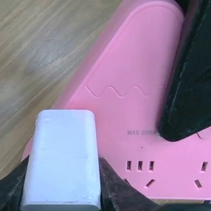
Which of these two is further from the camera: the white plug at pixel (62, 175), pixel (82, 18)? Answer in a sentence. Depth comparison of the white plug at pixel (62, 175) and pixel (82, 18): the farther is pixel (82, 18).
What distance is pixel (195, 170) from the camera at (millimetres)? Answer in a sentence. In camera coordinates, pixel (195, 170) has a depth of 147 mm.
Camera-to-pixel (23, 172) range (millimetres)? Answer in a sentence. The z-distance from the camera to pixel (23, 172) is 110 mm.
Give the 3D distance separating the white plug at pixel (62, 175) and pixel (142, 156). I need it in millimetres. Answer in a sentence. In the real scene, the white plug at pixel (62, 175) and pixel (142, 156) are separated by 58 mm, point to point.
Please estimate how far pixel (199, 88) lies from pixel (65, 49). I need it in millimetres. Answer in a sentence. A straight line from pixel (199, 88) to pixel (65, 49) would be 196 mm long.
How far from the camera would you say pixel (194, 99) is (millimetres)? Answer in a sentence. By my estimate, pixel (194, 99) is 119 mm from the camera.
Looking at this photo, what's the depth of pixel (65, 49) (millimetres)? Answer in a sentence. The scene depth at pixel (65, 49) is 285 mm.
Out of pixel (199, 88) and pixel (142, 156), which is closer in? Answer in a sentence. From the camera's viewpoint, the closer of pixel (199, 88) and pixel (142, 156) is pixel (199, 88).
